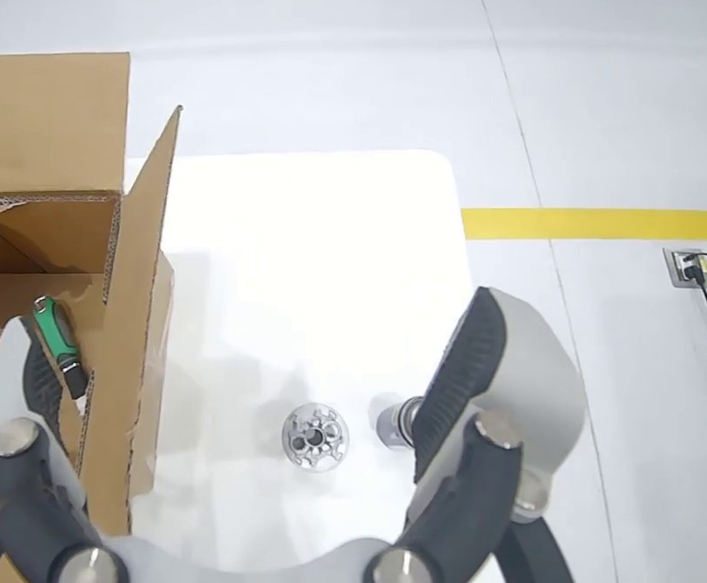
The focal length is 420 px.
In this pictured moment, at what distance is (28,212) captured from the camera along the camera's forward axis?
31.4 centimetres

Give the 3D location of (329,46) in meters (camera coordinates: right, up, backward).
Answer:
(-0.083, 0.819, -1.403)

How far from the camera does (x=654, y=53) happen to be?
5.270ft

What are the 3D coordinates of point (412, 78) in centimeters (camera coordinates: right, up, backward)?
(18.6, 68.0, -140.4)

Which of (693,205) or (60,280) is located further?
(693,205)

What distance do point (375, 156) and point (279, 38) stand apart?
1134 mm

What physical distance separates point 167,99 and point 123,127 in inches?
44.09

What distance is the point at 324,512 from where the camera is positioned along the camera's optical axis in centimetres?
40.3

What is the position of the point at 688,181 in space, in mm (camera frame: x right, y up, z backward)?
(993, 325, -1415)

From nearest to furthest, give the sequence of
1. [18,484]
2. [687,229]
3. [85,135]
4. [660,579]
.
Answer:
[18,484], [85,135], [660,579], [687,229]

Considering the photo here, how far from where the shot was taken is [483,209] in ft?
4.16

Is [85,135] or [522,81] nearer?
[85,135]

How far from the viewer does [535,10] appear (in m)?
1.60

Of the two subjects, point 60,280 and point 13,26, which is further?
point 13,26

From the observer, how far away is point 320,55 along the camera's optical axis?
1.38 metres

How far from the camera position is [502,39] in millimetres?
1526

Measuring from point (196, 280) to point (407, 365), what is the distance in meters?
0.24

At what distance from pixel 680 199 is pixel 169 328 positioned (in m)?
1.52

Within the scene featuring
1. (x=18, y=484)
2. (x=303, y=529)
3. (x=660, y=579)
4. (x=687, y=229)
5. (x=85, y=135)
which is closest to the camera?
(x=18, y=484)

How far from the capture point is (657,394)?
1.15 m

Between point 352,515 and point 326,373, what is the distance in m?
0.13

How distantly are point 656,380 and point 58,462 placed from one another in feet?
4.44

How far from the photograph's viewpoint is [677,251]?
1.31 meters
